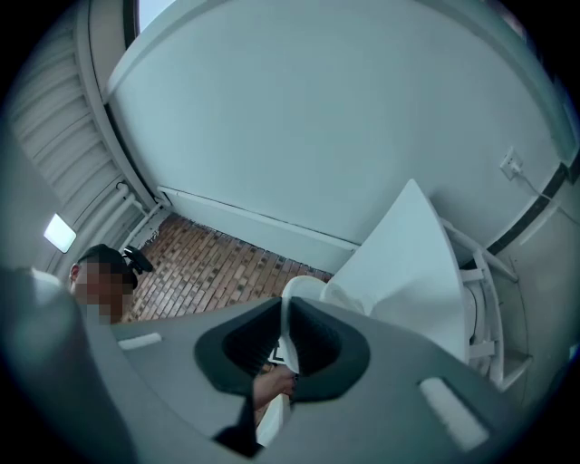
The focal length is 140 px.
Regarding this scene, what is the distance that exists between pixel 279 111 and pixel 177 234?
1.400 metres

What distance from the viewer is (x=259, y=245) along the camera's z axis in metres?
1.055

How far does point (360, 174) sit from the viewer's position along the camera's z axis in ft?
1.305

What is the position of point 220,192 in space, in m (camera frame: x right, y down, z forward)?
(-0.402, -0.223, 0.740)

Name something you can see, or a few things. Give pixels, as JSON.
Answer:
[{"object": "slipper", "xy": [306, 287]}]

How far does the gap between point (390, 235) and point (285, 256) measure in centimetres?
80.7

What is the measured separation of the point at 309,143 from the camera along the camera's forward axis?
0.387 metres

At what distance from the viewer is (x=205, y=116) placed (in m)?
0.402

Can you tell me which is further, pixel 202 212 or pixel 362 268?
pixel 202 212

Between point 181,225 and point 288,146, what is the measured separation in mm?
1375

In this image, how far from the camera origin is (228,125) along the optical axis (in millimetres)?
416

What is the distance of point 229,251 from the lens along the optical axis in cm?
106.4

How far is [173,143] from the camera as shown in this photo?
559 mm

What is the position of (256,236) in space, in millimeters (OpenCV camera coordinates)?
(-241, 47, 977)

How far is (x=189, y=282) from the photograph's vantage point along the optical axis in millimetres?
879

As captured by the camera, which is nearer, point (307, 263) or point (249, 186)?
point (249, 186)

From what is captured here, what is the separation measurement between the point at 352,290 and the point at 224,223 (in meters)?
0.964

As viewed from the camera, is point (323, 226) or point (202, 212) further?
point (202, 212)
